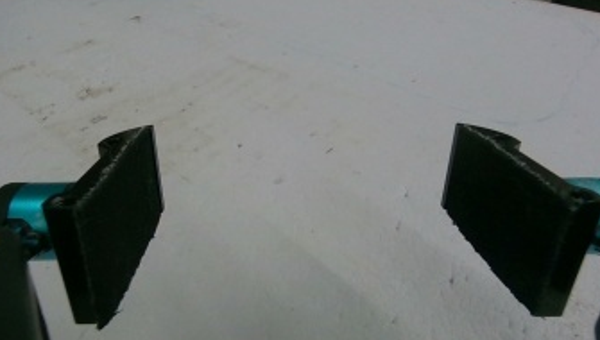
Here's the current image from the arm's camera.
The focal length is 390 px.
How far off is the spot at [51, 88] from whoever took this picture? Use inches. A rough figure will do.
9 inches
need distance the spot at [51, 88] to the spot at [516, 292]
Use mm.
256 millimetres
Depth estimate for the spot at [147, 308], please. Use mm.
128 millimetres
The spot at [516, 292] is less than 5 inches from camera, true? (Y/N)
Y
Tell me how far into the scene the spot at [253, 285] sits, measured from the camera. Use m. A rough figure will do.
0.14 metres
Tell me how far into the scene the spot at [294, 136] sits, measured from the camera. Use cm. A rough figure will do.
20 centimetres
